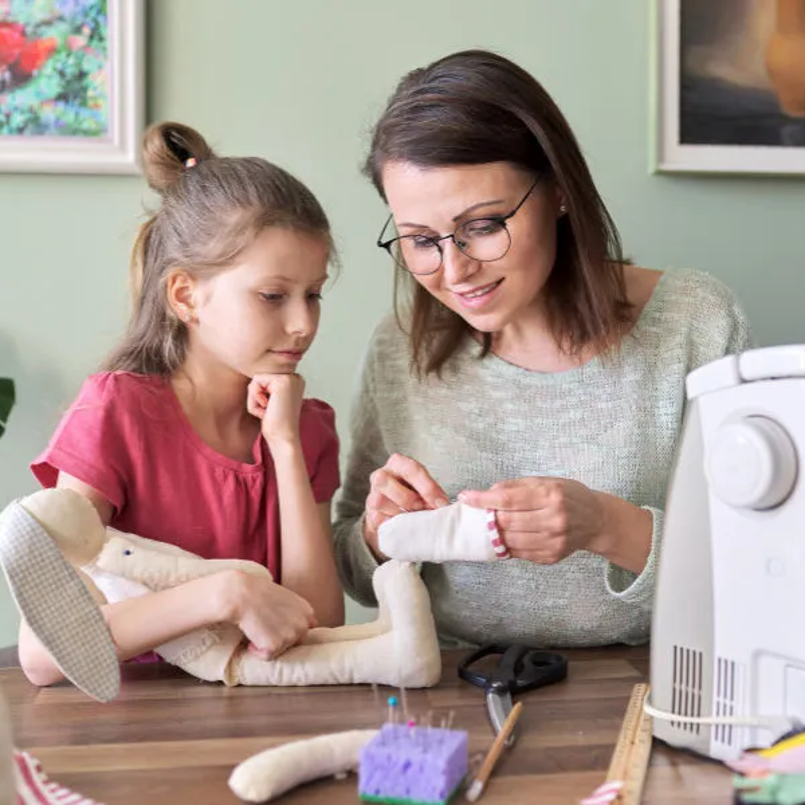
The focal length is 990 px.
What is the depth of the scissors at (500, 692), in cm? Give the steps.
Edge pixels: (489, 721), (566, 659)
Physical size across the line of sight ≈ 9.9 cm
Size in pixels = √((566 − 489)² + (721 − 659)²) = 99 px
Distance from the camera = focal length × physical size / size in pixels = 990 × 9.9 / 99 = 99.0 cm
